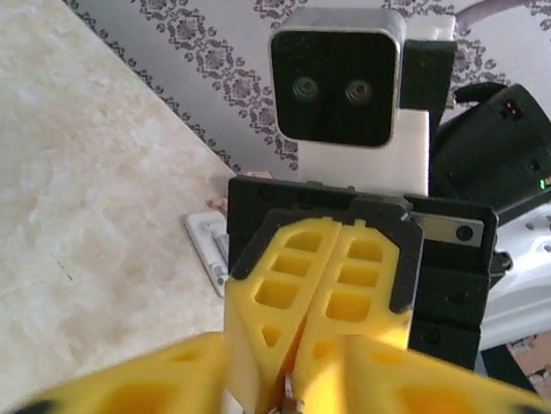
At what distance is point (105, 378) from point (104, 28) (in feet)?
2.416

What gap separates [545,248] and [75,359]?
36.9 centimetres

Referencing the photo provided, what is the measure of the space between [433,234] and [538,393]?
0.671 metres

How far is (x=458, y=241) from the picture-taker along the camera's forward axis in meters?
0.167

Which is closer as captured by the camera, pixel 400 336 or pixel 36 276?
pixel 400 336

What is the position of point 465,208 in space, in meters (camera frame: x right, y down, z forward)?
(0.069, 0.000, 0.165)

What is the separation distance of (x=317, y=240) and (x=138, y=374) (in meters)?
0.079

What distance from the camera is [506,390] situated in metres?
0.069

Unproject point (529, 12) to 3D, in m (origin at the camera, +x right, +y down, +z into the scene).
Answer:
(0.326, -0.250, 0.564)

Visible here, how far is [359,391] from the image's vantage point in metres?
0.074

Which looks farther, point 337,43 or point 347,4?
point 347,4

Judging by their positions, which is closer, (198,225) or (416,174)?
(416,174)

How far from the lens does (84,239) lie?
439mm

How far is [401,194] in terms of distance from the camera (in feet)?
0.576

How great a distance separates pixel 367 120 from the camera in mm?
155

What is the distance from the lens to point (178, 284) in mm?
493

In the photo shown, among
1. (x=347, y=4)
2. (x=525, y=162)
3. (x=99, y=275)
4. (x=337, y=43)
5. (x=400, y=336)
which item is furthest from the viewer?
(x=347, y=4)

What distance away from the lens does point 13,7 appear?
1.762 feet

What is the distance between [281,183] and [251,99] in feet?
1.828

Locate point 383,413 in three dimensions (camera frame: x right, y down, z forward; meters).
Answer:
(0.015, 0.028, 0.063)

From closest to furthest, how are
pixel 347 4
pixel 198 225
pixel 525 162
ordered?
pixel 525 162 → pixel 198 225 → pixel 347 4

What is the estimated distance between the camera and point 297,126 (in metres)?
0.164

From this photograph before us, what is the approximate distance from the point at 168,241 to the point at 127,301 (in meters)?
0.098
